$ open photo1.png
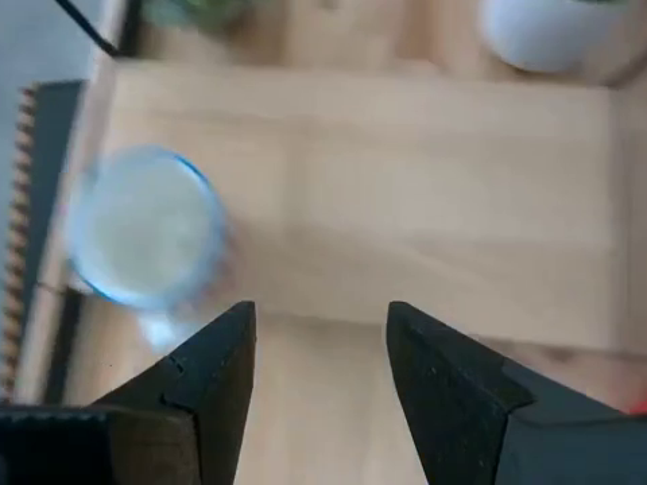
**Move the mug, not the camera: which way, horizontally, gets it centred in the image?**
right

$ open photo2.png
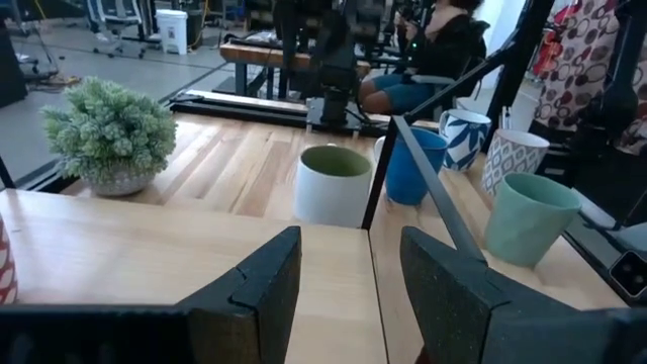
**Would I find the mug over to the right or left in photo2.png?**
right

